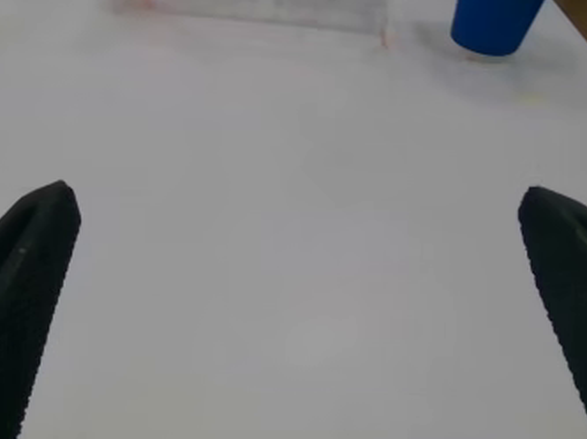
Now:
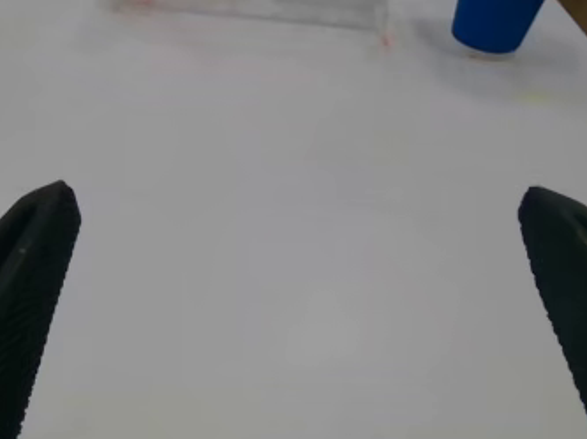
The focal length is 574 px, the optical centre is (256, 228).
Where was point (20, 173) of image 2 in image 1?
[22, 174]
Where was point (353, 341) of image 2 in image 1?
[353, 340]
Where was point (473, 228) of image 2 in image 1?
[472, 229]
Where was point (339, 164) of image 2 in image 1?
[339, 166]
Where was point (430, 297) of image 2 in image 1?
[430, 296]
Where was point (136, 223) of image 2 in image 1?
[138, 223]
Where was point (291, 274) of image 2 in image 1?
[292, 274]
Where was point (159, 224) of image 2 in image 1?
[161, 225]
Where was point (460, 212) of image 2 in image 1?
[460, 213]
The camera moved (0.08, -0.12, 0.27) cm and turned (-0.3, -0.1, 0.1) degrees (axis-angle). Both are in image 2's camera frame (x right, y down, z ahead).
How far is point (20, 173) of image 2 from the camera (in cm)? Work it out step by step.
Match in image 1: (22, 174)
Lens distortion: small
Corrected for the turn = (22, 174) rotated by (0.3, 0.1, -0.1) degrees = (23, 171)
Disparity in x = 23 − 20 = 3 px, too small to triangulate
Estimated depth ≈ 33.6 cm
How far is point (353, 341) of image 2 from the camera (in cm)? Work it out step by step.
Match in image 1: (353, 340)
Lens distortion: small
Corrected for the turn = (353, 340) rotated by (0.3, 0.1, -0.1) degrees = (354, 337)
Disparity in y = 337 − 341 = -4 px, too small to triangulate
Estimated depth ≈ 27.1 cm
